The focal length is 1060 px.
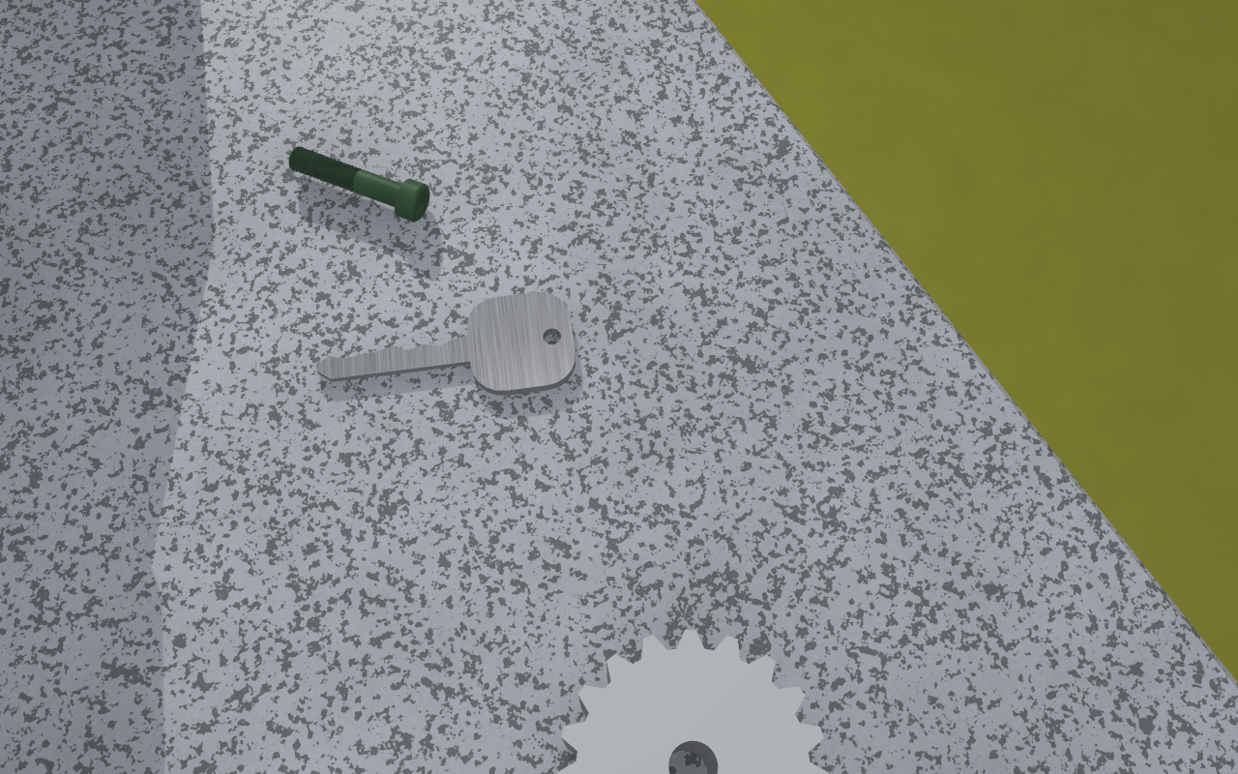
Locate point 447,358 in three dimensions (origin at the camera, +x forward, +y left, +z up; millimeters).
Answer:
(236, 38, 6)

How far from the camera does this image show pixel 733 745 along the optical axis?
18.6 centimetres

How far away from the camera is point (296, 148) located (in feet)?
0.826

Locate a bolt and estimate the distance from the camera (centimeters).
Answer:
(364,183), 24.8 centimeters

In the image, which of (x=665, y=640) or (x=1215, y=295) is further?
(x=1215, y=295)

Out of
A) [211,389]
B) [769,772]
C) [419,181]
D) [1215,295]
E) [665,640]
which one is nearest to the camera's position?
[769,772]

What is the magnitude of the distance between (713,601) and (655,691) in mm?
33

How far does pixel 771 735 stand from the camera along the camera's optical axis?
18.6 cm

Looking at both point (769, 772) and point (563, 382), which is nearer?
point (769, 772)

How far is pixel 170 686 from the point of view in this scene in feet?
0.690

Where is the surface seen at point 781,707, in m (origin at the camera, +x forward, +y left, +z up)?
(0.188, -0.029, -0.057)

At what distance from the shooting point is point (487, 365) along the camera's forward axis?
0.770 feet

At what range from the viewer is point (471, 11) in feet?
0.910

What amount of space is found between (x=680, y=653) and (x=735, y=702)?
0.042ft

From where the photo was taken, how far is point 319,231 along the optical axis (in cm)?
25.1

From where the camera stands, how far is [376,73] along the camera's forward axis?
0.269 m

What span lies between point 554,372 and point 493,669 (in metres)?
0.064

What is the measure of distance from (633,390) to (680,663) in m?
0.067
